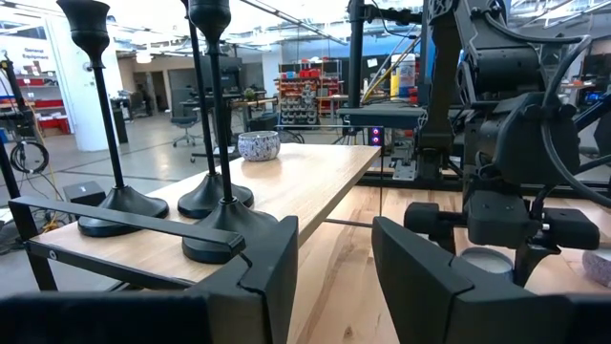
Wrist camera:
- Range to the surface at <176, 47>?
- 162.8 inches.
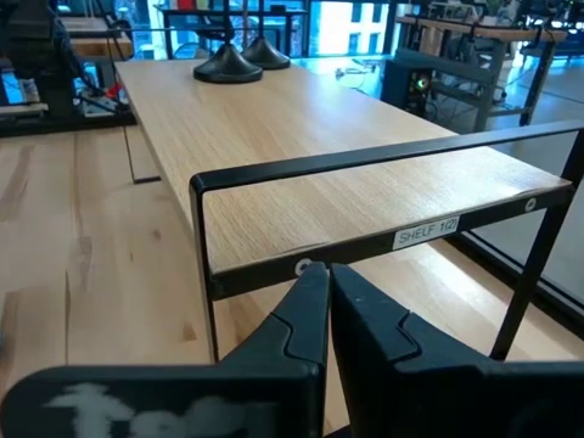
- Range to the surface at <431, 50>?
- 125.3 inches.
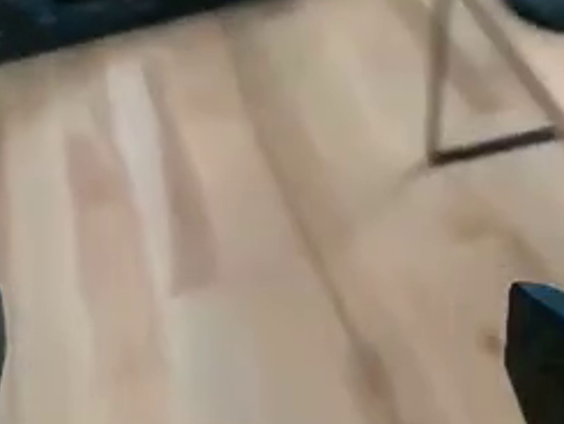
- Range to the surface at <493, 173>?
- 19.9 inches.
